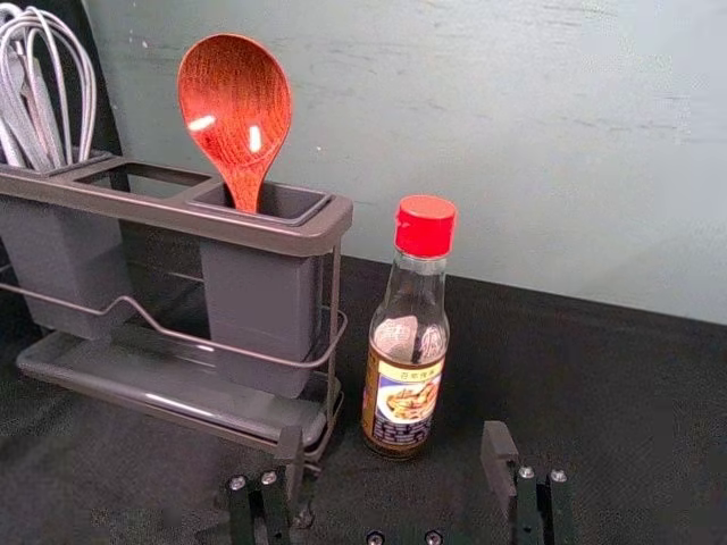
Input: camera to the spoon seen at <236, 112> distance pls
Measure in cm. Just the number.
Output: 24.5
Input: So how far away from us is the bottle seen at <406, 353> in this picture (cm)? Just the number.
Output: 24.3
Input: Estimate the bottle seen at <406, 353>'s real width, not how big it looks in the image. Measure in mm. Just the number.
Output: 44
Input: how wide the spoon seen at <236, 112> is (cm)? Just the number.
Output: 6.0
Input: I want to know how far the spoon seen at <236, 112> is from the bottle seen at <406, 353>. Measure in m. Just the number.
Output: 0.161
